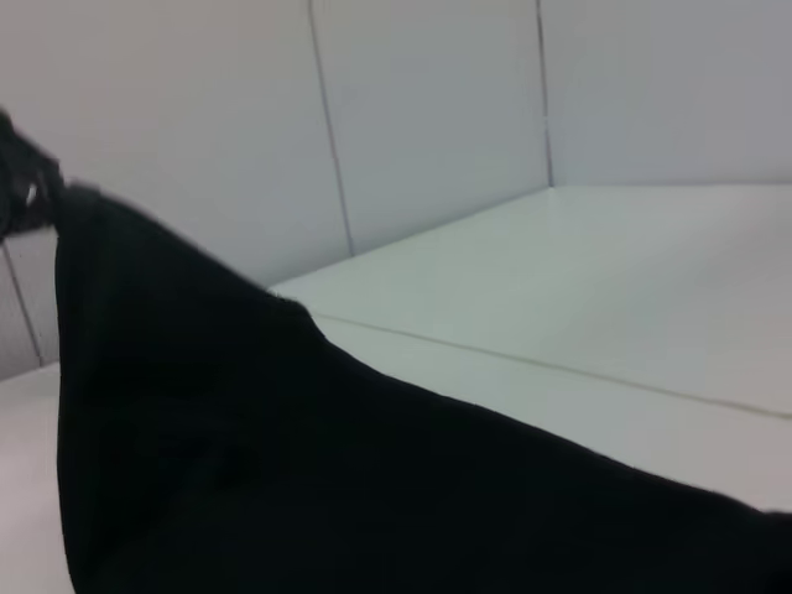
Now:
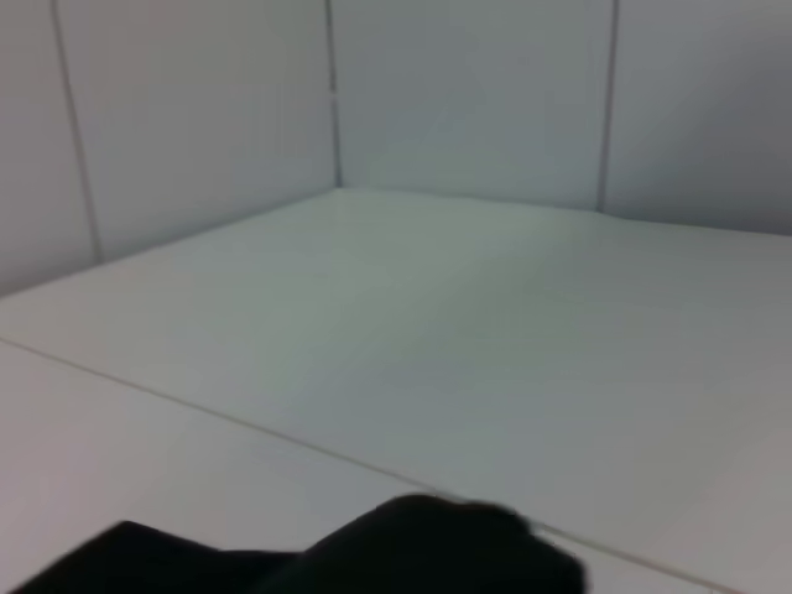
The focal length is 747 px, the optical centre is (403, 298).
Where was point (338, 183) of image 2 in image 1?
[550, 183]
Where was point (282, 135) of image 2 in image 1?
[500, 139]
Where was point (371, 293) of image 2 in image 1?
[598, 263]
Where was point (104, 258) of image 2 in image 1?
[357, 251]
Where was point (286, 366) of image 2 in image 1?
[530, 317]
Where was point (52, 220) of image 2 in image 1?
[318, 220]
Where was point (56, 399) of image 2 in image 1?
[348, 343]
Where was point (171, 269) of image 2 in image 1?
[414, 256]
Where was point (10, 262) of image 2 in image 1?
[288, 255]
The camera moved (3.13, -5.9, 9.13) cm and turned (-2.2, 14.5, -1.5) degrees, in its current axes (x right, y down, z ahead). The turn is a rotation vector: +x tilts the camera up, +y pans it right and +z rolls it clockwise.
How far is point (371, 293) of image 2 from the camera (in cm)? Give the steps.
Match in image 1: (598, 263)
Lens distortion: small
With the camera's turn undone = (598, 263) rotated by (2.2, -14.5, 1.5) degrees = (406, 238)
Parallax in y = 238 - 293 = -55 px
Pixels from centre = 238 - 298 = -60 px
Depth = (focal length × move down - pixels from centre × move ahead) / parallax = (747 × (-5.9) - (-60) × 9.13) / (-55) = (-4407.3 - (-547.8)) / (-55) = -3859.5 / (-55) = 70.2 cm
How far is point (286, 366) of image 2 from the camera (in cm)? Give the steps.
Match in image 1: (530, 317)
Lens distortion: small
With the camera's turn undone = (530, 317) rotated by (2.2, -14.5, 1.5) degrees = (339, 289)
Parallax in y = 289 - 366 = -77 px
Pixels from centre = 289 - 298 = -9 px
Depth = (focal length × move down - pixels from centre × move ahead) / parallax = (747 × (-5.9) - (-9) × 9.13) / (-77) = (-4407.3 - (-82.17)) / (-77) = -4325.13 / (-77) = 56.2 cm
